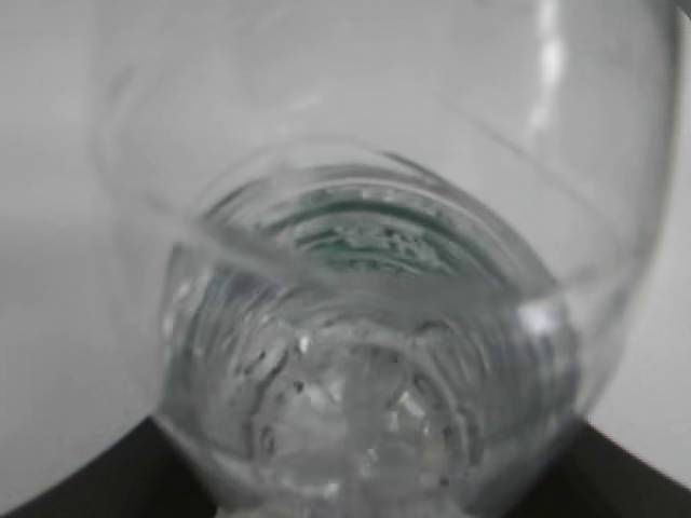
From the camera, how far is pixel (58, 82)? Give it in cm. Digits only.
Answer:
25.9
I'm trying to tell which is farther from the camera, pixel (129, 142) or pixel (10, 386).
Answer:
pixel (129, 142)
In this picture, how far from the camera is pixel (102, 193)? Give it in cm. Digits only.
Answer:
22.7
Camera distance of pixel (55, 315)? Give it in cm. Digits only.
Answer:
18.1
